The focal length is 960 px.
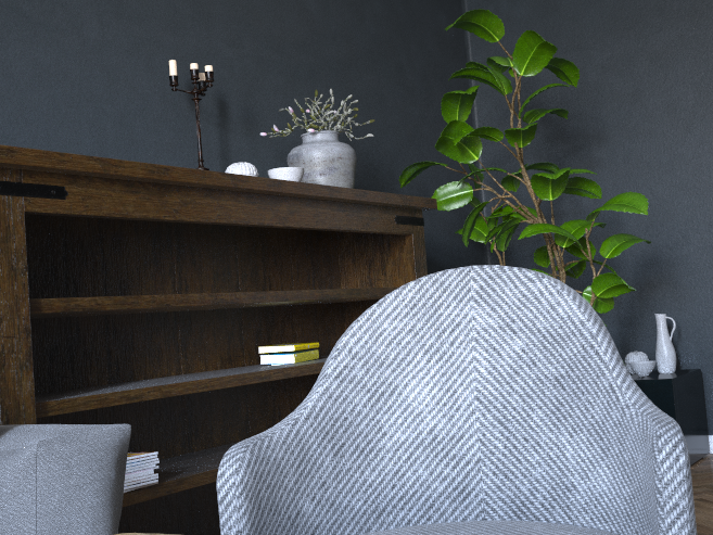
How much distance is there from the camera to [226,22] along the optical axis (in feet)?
11.3

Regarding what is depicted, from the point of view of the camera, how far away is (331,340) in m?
3.71

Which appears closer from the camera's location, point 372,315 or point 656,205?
point 372,315

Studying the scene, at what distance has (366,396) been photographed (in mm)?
1545

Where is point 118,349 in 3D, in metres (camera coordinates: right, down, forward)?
(-0.69, 0.24, 2.85)

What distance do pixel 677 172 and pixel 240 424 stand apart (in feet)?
7.97

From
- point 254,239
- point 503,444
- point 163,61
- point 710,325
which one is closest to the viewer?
point 503,444

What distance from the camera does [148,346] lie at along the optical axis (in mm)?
2941

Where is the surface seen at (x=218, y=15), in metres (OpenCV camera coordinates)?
(-0.49, -0.89, 3.42)

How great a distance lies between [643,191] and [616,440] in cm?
337

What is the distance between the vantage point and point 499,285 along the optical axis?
1563 millimetres

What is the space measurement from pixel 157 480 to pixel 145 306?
1.42 feet

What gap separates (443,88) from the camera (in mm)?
4769

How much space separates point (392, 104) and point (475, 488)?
3.02m

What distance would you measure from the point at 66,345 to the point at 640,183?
289cm

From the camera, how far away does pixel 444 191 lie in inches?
153

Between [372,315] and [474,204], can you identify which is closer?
[372,315]

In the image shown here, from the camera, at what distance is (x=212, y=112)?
3.34 m

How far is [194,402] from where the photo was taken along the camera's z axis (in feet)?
10.1

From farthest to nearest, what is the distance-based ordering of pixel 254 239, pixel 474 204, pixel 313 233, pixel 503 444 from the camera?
1. pixel 474 204
2. pixel 313 233
3. pixel 254 239
4. pixel 503 444

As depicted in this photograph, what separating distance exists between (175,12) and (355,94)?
1054mm

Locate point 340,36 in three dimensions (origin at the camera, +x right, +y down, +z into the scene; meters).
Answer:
(-0.07, -0.97, 4.05)

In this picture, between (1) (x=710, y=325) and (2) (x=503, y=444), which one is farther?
(1) (x=710, y=325)
